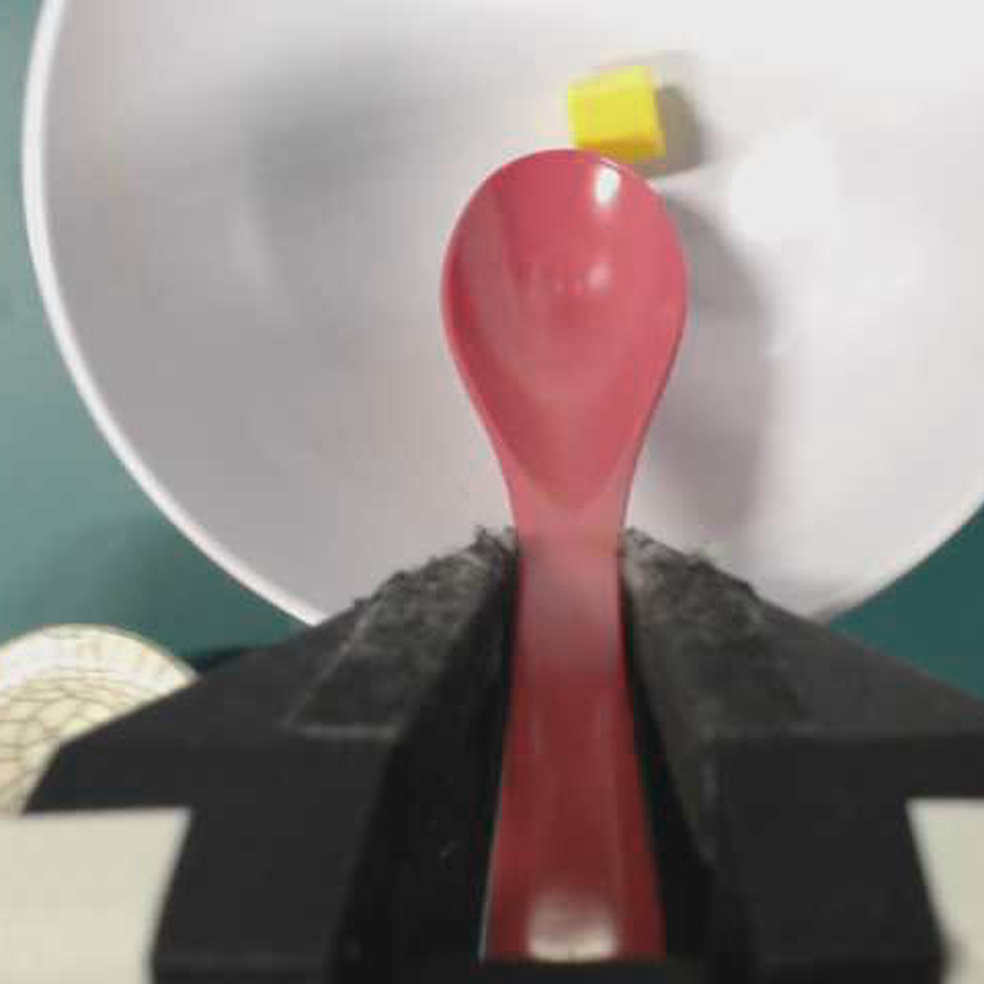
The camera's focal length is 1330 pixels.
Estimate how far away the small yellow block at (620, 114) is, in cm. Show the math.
Real span ≈ 1.5 cm
Edge pixels: (570, 123), (657, 109)
Span in the image = √((657 − 570)² + (123 − 109)²) = 88 px
Depth = focal length × real span / span in the image = 1330 × 1.5 / 88 = 22.7 cm
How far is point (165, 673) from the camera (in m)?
0.235
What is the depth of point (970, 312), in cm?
20.4
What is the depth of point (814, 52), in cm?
23.4
